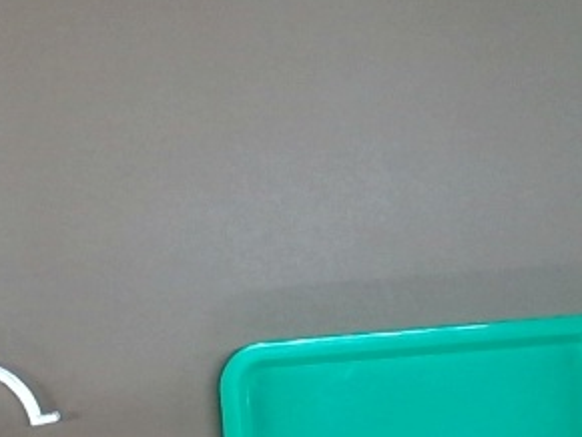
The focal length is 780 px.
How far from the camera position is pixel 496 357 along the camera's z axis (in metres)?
0.659

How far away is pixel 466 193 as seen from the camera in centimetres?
67.1

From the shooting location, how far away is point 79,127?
0.635 metres

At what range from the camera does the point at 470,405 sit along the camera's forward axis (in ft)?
2.138

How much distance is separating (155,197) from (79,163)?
69mm

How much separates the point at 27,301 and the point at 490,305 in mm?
382

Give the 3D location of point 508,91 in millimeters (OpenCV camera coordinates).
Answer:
(175, -102, 685)

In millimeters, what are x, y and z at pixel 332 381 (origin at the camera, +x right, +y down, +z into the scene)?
(33, 134, 639)

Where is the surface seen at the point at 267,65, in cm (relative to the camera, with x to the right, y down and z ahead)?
(-2.1, -12.5, 66.1)

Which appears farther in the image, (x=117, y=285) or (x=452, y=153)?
(x=452, y=153)

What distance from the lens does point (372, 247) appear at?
657mm

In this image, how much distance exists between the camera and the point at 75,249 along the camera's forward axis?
62.4cm

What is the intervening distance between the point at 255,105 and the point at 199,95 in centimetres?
4.7

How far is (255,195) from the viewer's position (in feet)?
2.128

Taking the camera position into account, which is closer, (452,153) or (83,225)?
(83,225)

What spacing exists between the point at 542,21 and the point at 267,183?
0.859ft

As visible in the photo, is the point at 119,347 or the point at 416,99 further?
the point at 416,99

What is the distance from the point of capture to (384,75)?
673mm

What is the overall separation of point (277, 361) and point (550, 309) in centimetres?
23.0

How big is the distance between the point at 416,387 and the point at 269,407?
121 mm

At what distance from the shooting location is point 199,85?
2.139 ft
